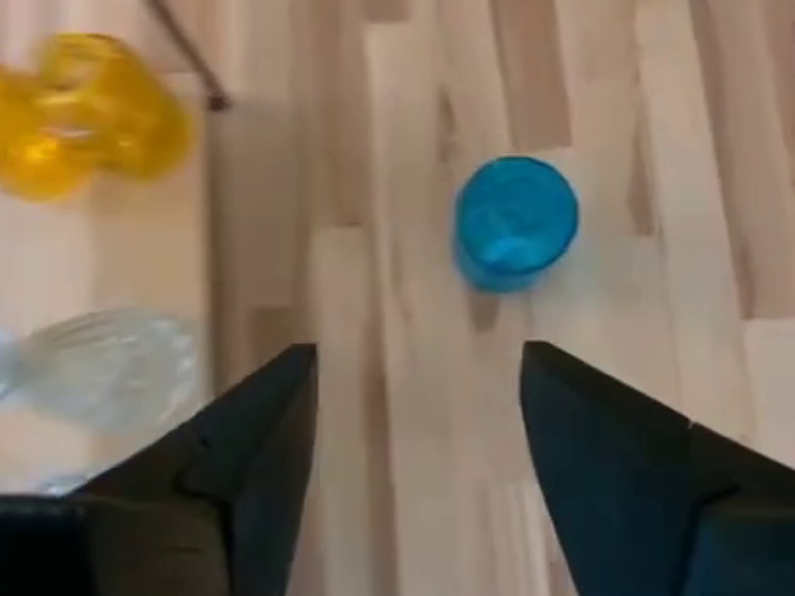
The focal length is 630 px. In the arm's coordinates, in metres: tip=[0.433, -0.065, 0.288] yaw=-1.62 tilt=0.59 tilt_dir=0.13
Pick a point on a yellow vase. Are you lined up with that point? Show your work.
Yellow vase: pixel (109, 109)
Going straight down, the gripper lands at: (445, 399)
Error right in the image ≈ -0.162 m
Error up in the image ≈ 0.139 m
Image right, in the arm's axes = (cos(yaw), sin(yaw)) = (cos(-1.62), sin(-1.62)) = (-0.049, -0.999)
Image up, in the arm's axes = (-sin(yaw), cos(yaw)) = (0.999, -0.049)
Move = error right · image right + error up · image up = -0.162 · (-0.049, -0.999) + 0.139 · (0.999, -0.049) = (0.147, 0.155) m
Goal = tip + move = (0.433, -0.065) + (0.147, 0.155) = (0.580, 0.090) m
Length of the move = √(0.147² + 0.155²) = 0.214 m
Lined up (within 0.02 m)? 0.214 ≥ 0.02, so no
